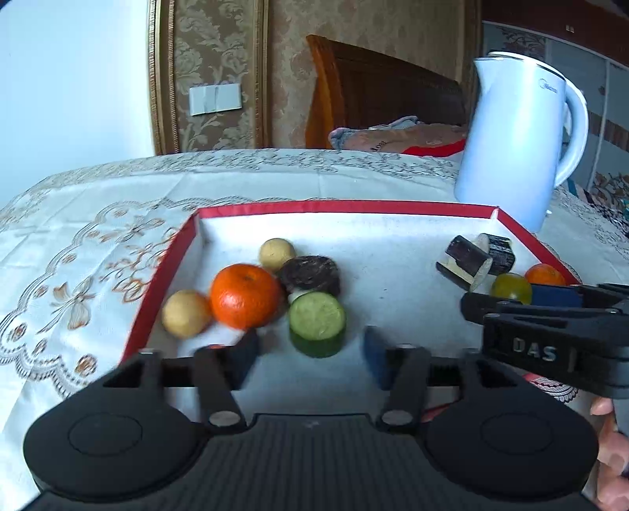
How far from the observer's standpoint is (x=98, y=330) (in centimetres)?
16.5

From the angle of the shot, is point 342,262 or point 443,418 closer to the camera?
point 443,418

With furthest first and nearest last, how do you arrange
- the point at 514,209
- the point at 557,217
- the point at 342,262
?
the point at 557,217 → the point at 514,209 → the point at 342,262

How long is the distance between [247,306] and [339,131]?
105.3 centimetres

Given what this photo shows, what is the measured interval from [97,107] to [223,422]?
92.6 cm

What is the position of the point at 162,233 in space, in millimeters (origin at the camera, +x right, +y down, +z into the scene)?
(-153, -29, 275)

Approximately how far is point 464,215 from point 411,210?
0.066 m

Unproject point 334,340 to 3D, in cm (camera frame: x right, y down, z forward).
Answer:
(1.2, 4.1, 15.2)

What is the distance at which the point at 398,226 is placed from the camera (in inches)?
10.77

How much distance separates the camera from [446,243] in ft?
0.880

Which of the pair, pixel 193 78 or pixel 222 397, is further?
pixel 193 78

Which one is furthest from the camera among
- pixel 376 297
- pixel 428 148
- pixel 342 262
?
pixel 428 148

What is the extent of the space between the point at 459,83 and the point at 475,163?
8.120ft

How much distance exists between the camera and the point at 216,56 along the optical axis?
71.7cm

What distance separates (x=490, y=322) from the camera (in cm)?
11.9

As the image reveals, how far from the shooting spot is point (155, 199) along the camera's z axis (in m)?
0.346

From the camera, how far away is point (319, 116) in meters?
1.079

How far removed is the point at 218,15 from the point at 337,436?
1031 millimetres

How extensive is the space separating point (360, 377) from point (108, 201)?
1.336ft

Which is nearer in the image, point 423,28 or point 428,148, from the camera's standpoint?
point 428,148

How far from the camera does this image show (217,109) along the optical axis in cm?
81.2

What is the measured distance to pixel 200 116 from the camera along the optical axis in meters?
0.787

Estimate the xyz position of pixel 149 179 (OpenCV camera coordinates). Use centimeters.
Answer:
(-26.2, -13.3, 41.2)
